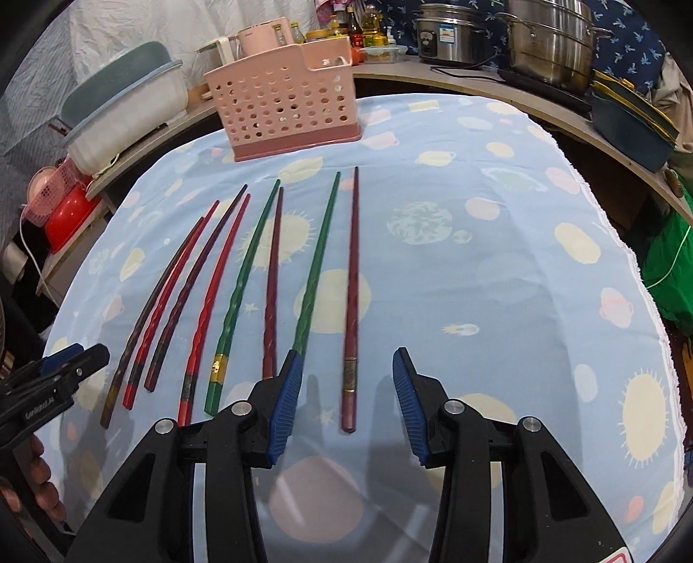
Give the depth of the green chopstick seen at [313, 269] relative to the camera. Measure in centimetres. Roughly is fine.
19 centimetres
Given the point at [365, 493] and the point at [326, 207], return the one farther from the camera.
The point at [326, 207]
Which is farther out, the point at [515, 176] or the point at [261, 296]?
The point at [515, 176]
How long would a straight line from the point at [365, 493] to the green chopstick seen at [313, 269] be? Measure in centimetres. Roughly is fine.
15 centimetres
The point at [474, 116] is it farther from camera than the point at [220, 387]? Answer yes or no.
Yes
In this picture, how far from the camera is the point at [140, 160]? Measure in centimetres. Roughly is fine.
46 centimetres
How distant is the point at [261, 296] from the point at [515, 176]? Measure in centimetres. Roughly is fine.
26 centimetres
